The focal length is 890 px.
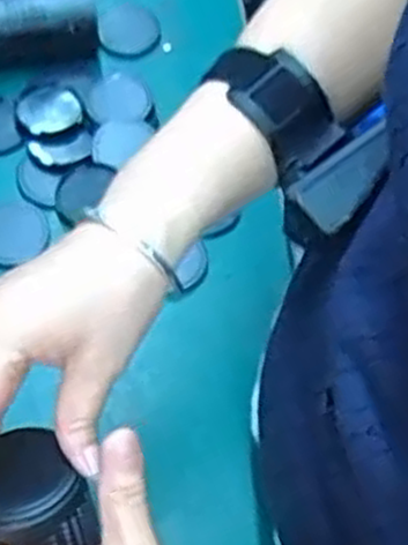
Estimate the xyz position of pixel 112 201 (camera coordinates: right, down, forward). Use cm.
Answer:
(-4.0, -3.2, 39.5)

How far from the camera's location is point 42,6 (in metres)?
0.66

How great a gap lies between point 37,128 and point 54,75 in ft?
0.15

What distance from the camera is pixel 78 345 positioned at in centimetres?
36.3

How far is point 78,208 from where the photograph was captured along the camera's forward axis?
24.93 inches

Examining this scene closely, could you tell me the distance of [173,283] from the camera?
39.0 cm

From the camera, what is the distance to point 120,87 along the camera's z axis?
0.68 metres

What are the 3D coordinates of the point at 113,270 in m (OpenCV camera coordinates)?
(-0.038, -0.001, 0.374)

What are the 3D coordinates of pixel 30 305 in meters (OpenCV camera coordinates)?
(-0.071, 0.013, 0.363)

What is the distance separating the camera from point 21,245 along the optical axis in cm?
61.9

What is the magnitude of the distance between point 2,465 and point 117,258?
10.6cm

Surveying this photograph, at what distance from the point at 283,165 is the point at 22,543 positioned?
0.20m

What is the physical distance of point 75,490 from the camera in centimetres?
38.2

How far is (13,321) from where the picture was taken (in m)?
0.36

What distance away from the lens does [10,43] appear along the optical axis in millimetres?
673
